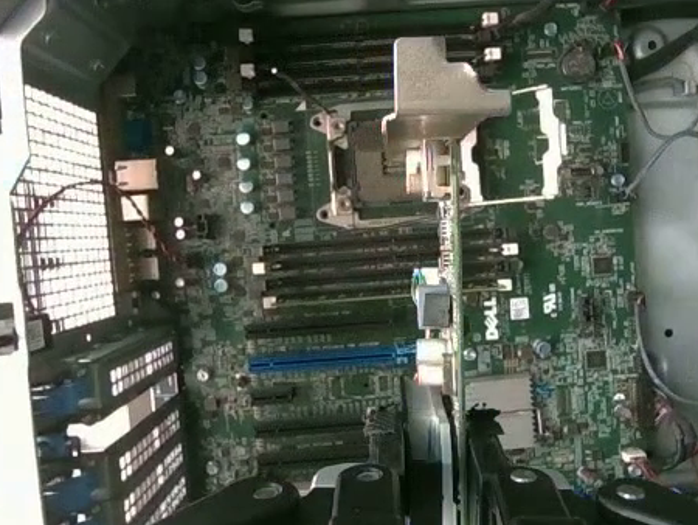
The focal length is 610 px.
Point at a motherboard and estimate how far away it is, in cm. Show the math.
Location: (301, 236)
Endpoints: (164, 260), (632, 243)
Span in the image = sqrt((632 - 164)^2 + (260 - 243)^2) = 468 px
True span ≈ 28.7 cm
Distance from the camera = focal length * true span / span in the image = 610 * 28.7 / 468 = 37.4 cm
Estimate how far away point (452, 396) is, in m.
0.150
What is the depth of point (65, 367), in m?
0.267
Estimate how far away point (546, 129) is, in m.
0.327
